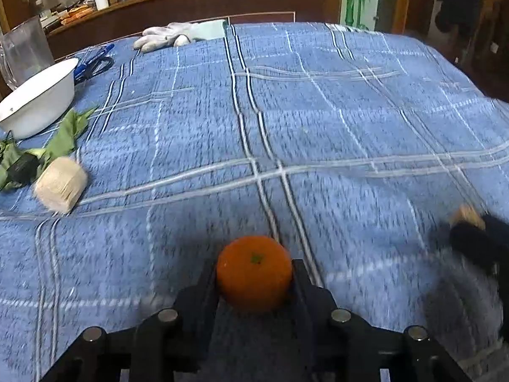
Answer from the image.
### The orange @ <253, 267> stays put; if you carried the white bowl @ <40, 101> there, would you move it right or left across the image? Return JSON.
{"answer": "right"}

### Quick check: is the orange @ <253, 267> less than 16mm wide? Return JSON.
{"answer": false}

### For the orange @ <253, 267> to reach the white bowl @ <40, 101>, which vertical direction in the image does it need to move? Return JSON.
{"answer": "up"}

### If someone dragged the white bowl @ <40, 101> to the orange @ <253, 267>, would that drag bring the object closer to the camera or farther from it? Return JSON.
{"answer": "closer"}

